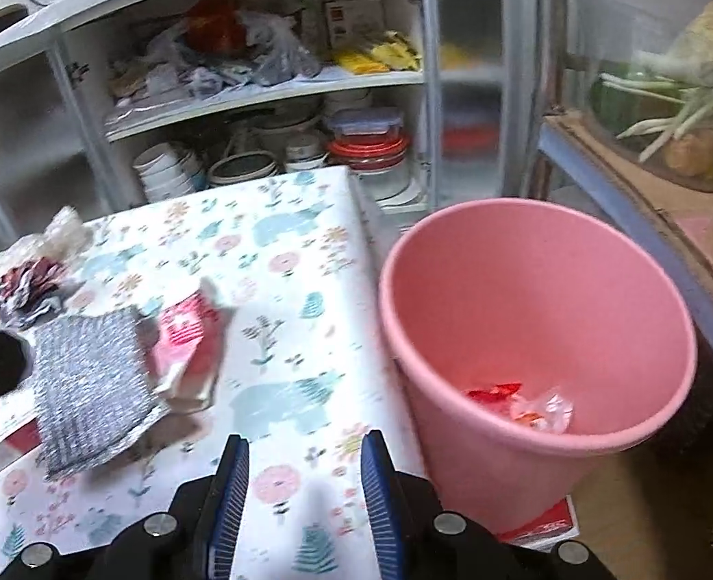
Prompt: In this image, is the surface at (274, 134) over 300 centimetres away from the camera? (yes/no)
Response: no

Prompt: Give me the range from the camera to the surface at (237, 338). (Unit: cm) Round it.
Response: 26 centimetres

Prompt: Looking at this photo, what's the depth of the surface at (542, 543), in cm? Round it.
Response: 33 centimetres

Prompt: For this image, determine the depth of the surface at (420, 309). (Unit: cm) Round it.
Response: 33 centimetres

Prompt: Find the distance between the surface at (149, 77) and the camera. (Unit: cm) Round it.
Response: 85 centimetres

Prompt: What's the camera depth reading for the surface at (553, 277), in cm? Round it.
Response: 35 centimetres

Prompt: Tell me the distance between the camera and the surface at (434, 407). (Unit: cm) Round it.
Response: 21 centimetres

Prompt: Estimate the distance that separates the surface at (274, 134) and the surface at (553, 277). (Unit: cm) Round it.
Response: 107 centimetres

